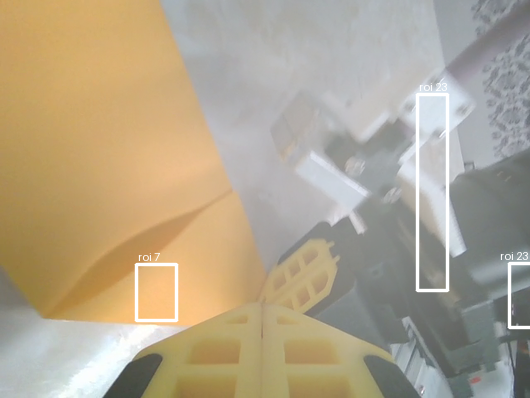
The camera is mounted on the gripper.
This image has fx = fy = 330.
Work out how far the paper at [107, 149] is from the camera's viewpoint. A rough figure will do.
Approximately 129 mm
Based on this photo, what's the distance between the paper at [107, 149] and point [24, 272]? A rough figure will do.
Approximately 52 mm
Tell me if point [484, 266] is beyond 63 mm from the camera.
Yep
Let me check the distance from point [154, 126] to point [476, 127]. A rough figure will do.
Approximately 626 mm
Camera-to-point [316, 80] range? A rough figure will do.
Approximately 241 mm
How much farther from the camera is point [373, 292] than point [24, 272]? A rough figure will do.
Approximately 38 mm
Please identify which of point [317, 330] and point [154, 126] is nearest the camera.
Point [317, 330]
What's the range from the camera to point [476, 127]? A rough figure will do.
Approximately 581 mm
